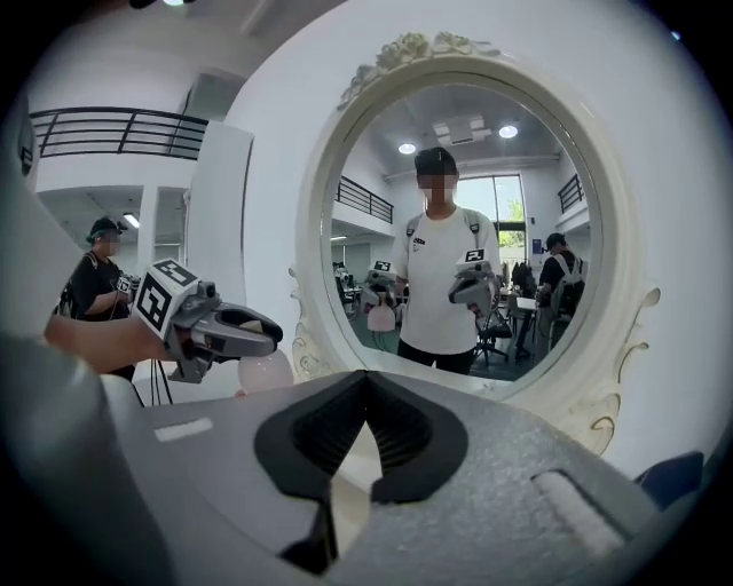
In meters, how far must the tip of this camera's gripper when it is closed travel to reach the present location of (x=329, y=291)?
0.275

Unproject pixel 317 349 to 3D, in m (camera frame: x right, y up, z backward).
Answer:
(-0.107, -0.130, -0.356)

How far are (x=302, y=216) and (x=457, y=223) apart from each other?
57.8 cm

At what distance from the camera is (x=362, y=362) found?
1.106ft

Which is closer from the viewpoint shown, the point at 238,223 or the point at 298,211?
the point at 298,211

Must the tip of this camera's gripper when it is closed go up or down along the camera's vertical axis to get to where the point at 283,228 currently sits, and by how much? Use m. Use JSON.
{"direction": "up", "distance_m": 0.215}

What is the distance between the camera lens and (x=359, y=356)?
13.47 inches

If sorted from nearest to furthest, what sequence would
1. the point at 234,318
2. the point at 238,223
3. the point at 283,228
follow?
1. the point at 234,318
2. the point at 283,228
3. the point at 238,223

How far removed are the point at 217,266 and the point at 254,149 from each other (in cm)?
57.9

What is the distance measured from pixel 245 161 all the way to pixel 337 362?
3.318ft

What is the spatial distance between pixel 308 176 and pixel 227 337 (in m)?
0.329

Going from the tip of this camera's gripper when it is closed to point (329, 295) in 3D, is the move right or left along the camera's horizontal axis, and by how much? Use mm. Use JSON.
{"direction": "left", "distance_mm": 74}

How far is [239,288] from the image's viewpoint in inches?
28.22

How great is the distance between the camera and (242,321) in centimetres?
22.1

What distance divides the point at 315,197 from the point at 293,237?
0.367ft

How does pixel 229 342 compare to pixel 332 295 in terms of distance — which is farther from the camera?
pixel 332 295

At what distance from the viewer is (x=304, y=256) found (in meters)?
0.346

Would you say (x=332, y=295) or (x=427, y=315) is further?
(x=427, y=315)

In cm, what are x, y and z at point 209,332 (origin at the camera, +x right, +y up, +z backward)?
(-17.9, -4.9, -15.3)

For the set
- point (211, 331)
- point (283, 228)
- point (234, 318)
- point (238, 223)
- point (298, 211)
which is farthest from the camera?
point (238, 223)

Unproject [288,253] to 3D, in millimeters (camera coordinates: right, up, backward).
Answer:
(-199, 91, -409)

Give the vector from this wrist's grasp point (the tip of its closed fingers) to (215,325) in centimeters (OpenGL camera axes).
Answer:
(-17.7, 0.9, -6.2)

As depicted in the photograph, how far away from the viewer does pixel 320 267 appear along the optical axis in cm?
35.8

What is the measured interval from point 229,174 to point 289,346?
83.6 cm

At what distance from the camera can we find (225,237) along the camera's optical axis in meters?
0.637

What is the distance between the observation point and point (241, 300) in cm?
72.3

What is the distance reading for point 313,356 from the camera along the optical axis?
370 millimetres
